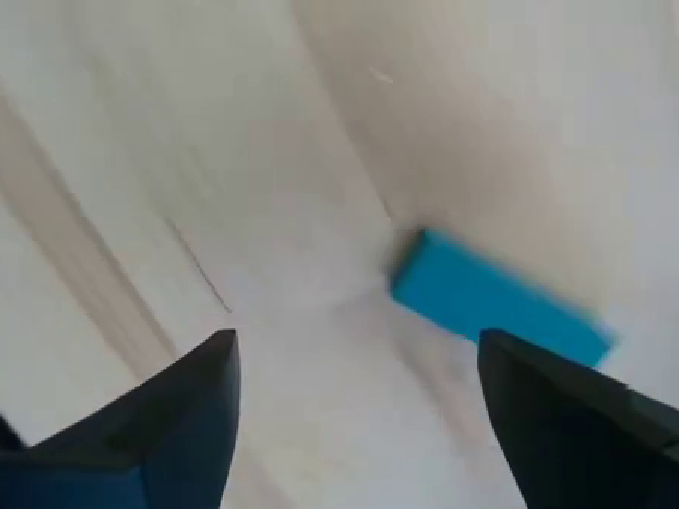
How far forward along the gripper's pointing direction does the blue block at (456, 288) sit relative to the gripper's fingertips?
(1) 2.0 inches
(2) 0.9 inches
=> 1
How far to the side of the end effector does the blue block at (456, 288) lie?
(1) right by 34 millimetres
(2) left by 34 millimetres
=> 1
